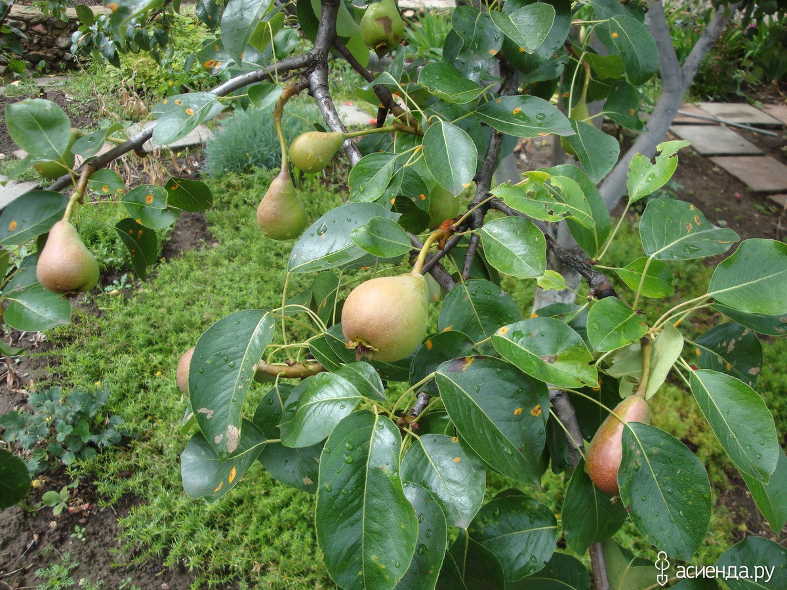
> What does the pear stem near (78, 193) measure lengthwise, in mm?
46 mm
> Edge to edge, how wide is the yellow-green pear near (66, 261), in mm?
52 mm
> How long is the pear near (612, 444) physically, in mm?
65 mm
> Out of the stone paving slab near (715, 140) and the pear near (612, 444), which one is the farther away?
the stone paving slab
